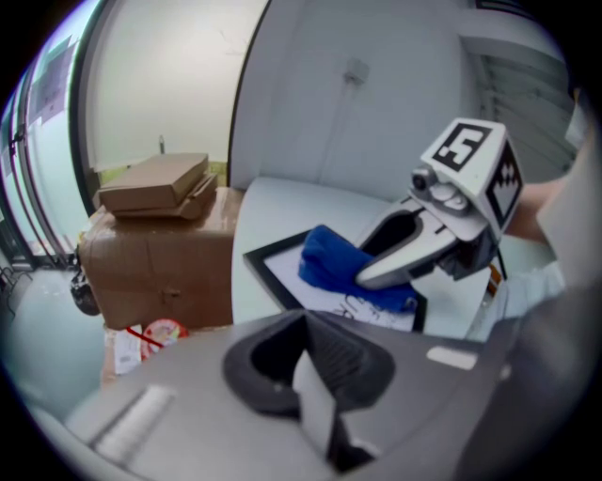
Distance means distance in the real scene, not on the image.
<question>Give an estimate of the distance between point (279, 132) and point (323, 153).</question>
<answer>18.0 cm.</answer>
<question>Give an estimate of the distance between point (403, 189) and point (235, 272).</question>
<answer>93.0 cm.</answer>
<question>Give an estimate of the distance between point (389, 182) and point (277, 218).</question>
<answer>69.7 cm.</answer>
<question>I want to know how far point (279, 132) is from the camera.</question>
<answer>40.7 cm.</answer>
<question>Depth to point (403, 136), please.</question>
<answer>51.2 cm.</answer>
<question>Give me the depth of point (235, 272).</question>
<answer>14.6 cm.</answer>
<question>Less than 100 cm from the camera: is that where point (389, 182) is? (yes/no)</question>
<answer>Yes.</answer>
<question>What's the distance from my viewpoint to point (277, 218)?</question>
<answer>25.7 cm.</answer>
